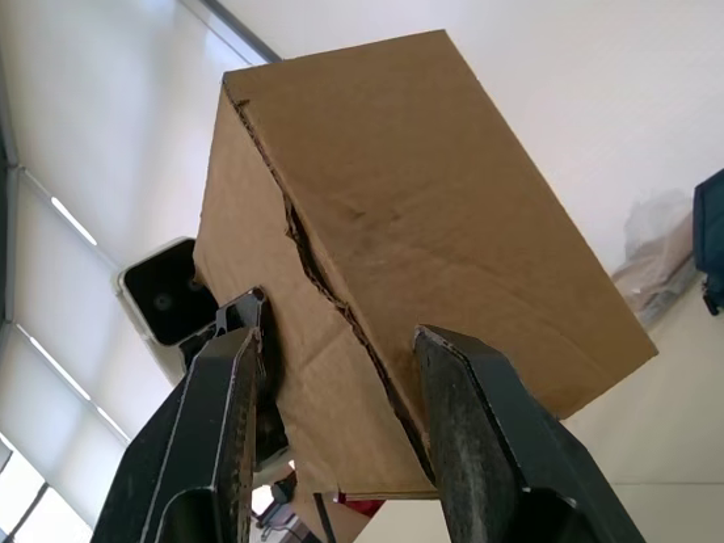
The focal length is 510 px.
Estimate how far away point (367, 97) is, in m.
0.126
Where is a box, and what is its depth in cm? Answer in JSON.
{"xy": [436, 222], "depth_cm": 11.8}
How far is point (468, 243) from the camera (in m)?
0.119
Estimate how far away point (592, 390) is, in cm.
11.1
